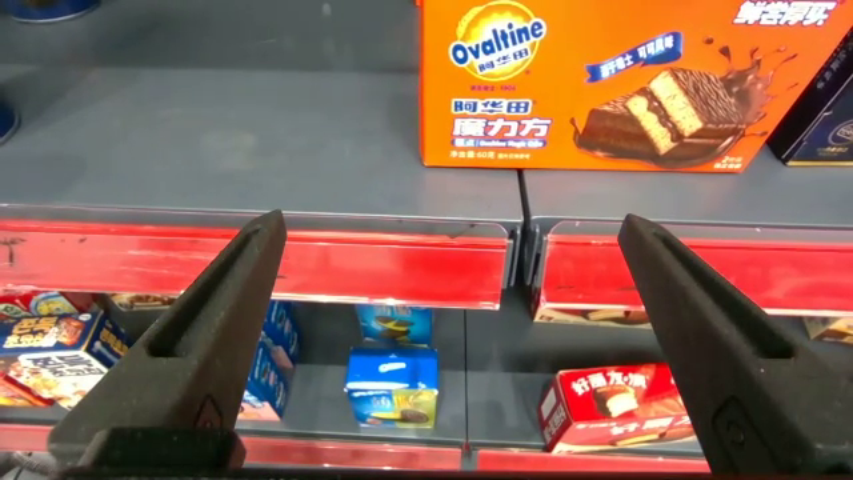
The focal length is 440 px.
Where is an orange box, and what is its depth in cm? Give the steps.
Pixel: (617, 84)
Opposite edges: (421, 86), (805, 86)
Span in pixels = 805 - 421 = 384 px
Physical span ≈ 18.2 cm
Distance from the camera = focal length * physical span / span in pixels = 440 * 18.2 / 384 = 20.9 cm
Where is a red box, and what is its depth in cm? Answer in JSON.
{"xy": [611, 407], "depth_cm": 46.7}
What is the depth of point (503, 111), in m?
0.222
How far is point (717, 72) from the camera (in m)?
0.203
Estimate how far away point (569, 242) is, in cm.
22.4
